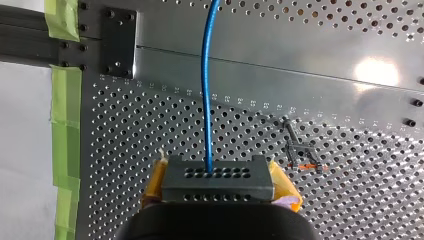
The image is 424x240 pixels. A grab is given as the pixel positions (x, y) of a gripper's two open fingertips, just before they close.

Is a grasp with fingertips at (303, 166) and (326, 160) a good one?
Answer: Yes

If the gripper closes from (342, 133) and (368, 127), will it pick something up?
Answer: No

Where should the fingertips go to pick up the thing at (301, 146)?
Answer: [[291, 164], [331, 170]]

